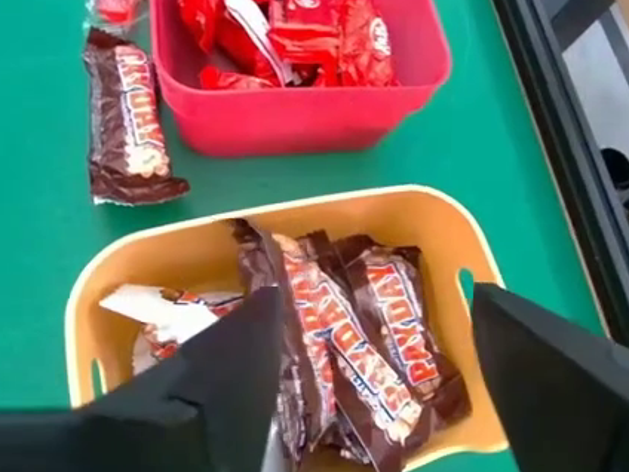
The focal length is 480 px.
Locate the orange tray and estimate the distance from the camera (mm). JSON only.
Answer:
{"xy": [95, 315], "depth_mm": 168}

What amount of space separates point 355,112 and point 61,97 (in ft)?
0.48

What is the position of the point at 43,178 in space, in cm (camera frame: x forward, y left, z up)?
(22.6, 12.6, 2.7)

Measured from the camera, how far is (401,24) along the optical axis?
24.4 cm

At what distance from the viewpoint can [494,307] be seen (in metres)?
0.09

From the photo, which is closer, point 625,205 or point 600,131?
point 625,205

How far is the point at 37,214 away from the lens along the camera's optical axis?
0.723 feet

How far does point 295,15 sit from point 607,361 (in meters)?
0.23

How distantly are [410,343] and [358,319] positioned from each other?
2.4cm

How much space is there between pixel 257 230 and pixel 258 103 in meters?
0.05

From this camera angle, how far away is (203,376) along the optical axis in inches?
2.60

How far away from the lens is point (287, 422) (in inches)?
6.32

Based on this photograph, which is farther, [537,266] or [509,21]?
[509,21]

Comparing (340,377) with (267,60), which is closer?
(340,377)

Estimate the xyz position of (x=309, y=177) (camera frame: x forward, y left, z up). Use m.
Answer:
(0.254, 0.003, 0.031)

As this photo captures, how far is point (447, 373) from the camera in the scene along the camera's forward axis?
0.688 feet

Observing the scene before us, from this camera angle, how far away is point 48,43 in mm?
250

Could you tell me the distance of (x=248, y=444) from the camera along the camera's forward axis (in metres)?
0.08
